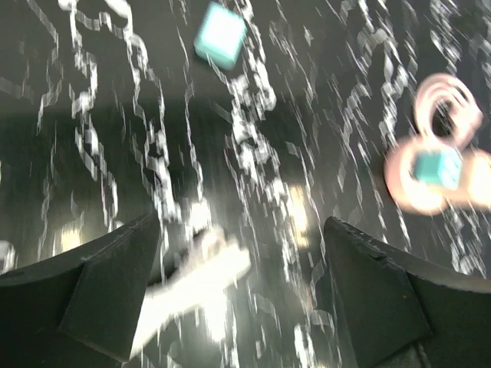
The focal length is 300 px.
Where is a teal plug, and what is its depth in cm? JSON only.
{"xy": [437, 168], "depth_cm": 36.2}
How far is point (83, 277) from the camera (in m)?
0.08
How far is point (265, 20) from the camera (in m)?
0.35
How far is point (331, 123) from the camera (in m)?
0.39
